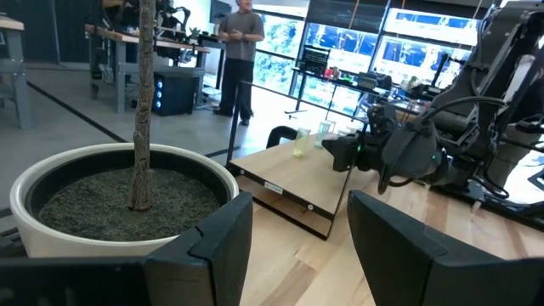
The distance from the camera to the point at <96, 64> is 3.3 meters.
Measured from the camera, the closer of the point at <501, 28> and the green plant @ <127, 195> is the green plant @ <127, 195>.
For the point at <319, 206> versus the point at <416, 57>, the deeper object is the point at <416, 57>.
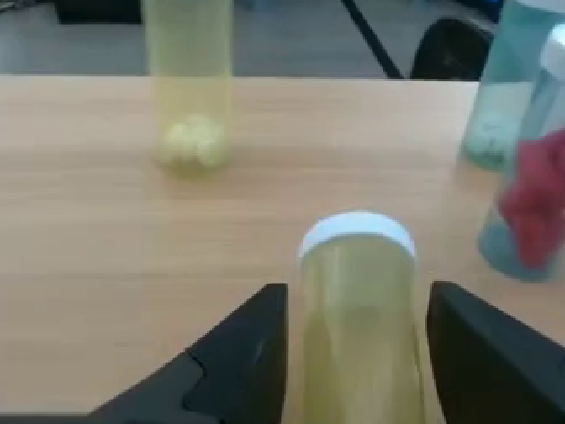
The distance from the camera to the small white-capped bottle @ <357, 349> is 0.1 meters.
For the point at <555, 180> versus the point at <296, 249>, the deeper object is the point at <296, 249>.
